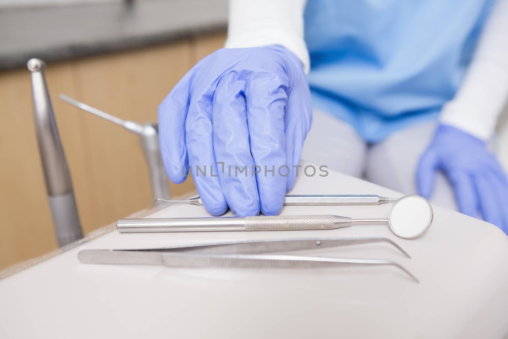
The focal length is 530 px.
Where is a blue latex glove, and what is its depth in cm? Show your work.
Location: (237, 128)
Edge pixels: (213, 213), (260, 47)
Size in pixels = √((260 − 213)² + (213 − 47)²) = 173 px
Physical size ≈ 10.3 cm
Depth = focal length × physical size / size in pixels = 530 × 10.3 / 173 = 31.6 cm
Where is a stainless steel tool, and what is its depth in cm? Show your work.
Location: (240, 255)
Edge pixels: (77, 255), (405, 253)
Size in pixels = √((405 − 77)² + (255 − 253)²) = 328 px
Physical size ≈ 15.5 cm
Depth = focal length × physical size / size in pixels = 530 × 15.5 / 328 = 25.0 cm
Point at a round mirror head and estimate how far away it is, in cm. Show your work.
Location: (410, 216)
Edge pixels: (394, 233), (426, 199)
Size in pixels = √((426 − 394)² + (233 − 199)²) = 47 px
Physical size ≈ 2.3 cm
Depth = focal length × physical size / size in pixels = 530 × 2.3 / 47 = 25.9 cm
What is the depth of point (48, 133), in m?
0.33
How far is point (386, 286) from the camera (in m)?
0.24
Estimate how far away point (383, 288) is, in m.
0.24
